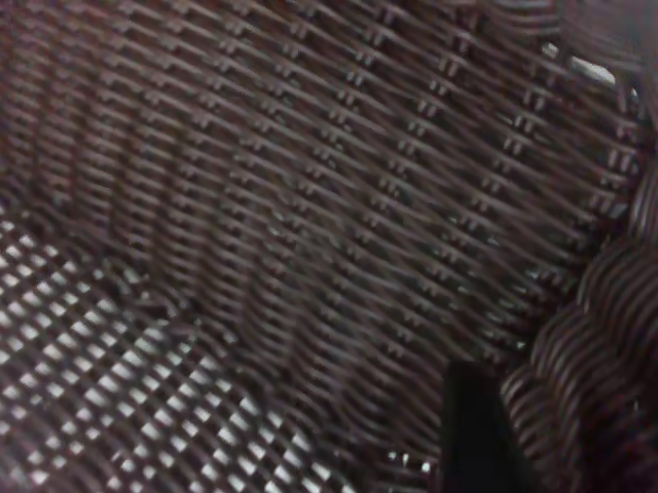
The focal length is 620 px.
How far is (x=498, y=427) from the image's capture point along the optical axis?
100mm

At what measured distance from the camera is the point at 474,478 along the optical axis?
8.6cm

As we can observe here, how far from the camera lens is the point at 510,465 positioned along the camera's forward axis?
0.09 metres

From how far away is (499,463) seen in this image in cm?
9.0

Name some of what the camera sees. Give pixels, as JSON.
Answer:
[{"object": "basket wall", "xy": [308, 205]}]

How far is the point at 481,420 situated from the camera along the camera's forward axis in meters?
0.10

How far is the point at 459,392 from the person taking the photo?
4.47 inches

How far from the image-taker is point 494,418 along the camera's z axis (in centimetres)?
10.3

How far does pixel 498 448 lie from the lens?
0.308 feet
